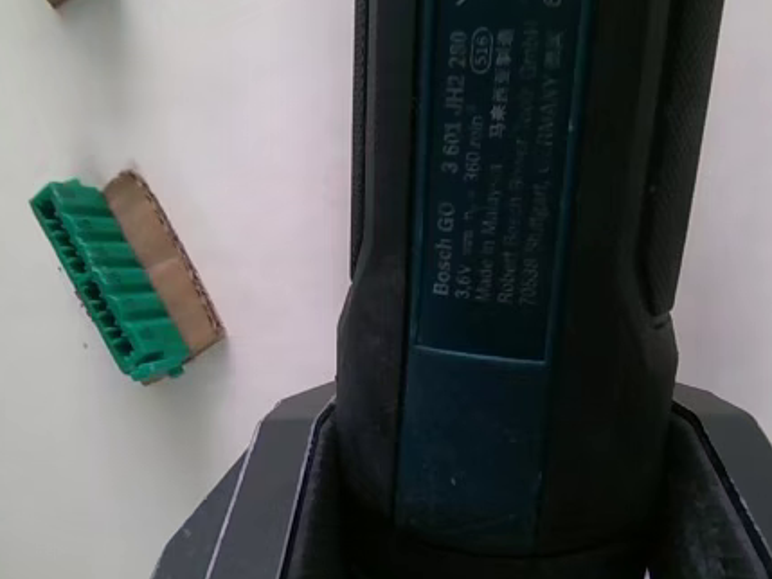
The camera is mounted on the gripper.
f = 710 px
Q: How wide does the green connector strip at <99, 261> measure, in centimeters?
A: It's about 1.7 cm across.
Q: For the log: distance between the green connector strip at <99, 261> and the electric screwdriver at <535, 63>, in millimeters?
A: Approximately 148 mm.
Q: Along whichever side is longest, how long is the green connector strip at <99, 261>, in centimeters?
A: I'd guess 5.4 cm.
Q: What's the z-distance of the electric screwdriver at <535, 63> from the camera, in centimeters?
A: It's about 5.9 cm away.
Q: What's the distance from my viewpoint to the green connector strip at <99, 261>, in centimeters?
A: Roughly 17.5 cm from the viewpoint.
